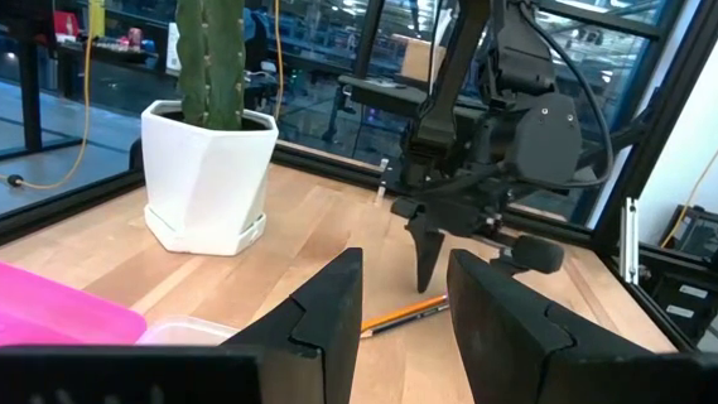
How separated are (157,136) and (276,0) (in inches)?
126.41

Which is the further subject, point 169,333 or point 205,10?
point 205,10

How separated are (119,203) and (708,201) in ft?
12.219

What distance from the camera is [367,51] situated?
4.343 feet

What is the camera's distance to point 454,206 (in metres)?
0.391

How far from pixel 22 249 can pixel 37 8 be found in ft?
7.621

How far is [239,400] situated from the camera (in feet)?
0.118

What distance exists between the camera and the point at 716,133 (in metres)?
2.770

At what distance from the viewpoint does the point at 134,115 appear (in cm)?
361.7

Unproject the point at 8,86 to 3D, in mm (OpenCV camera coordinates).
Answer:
(-3259, -1073, 3852)

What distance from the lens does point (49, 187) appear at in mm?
2406

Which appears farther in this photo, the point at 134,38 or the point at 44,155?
the point at 44,155

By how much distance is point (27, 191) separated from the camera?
2.314m

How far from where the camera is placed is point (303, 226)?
561mm

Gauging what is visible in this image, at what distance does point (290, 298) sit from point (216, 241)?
386 millimetres

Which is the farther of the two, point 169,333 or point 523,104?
point 523,104

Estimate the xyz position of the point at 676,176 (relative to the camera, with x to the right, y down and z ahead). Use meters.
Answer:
(2.349, -0.190, 2.913)
